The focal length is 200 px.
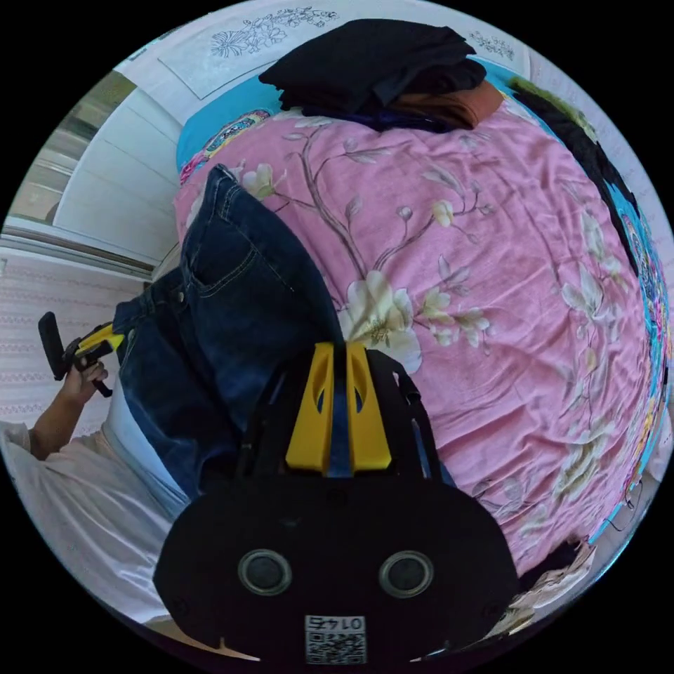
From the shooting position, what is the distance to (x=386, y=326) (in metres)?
0.19

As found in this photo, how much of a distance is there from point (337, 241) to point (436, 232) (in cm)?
10.9

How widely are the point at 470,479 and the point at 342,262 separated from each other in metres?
0.30

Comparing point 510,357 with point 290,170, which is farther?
point 290,170

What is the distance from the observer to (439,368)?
7.06 inches

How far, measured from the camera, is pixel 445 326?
0.583 ft

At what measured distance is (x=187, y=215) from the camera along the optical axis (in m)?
0.27

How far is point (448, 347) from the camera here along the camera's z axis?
17.7 cm

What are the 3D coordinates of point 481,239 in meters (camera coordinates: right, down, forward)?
(0.163, -0.118, 0.168)

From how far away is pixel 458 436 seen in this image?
0.18m

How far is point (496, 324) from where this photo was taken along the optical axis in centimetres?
16.8

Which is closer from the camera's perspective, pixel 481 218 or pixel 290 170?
pixel 481 218

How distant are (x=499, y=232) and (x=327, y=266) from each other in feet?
0.70

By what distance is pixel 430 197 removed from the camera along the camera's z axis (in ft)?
0.57

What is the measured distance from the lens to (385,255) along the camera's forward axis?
18.7 cm

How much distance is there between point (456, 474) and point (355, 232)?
11.85 inches

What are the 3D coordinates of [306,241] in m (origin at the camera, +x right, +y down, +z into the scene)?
(-0.034, -0.117, 0.204)

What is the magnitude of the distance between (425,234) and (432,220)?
21 mm

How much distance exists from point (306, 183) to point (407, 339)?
0.23 m

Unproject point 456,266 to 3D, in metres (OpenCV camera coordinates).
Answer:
(0.125, -0.081, 0.174)
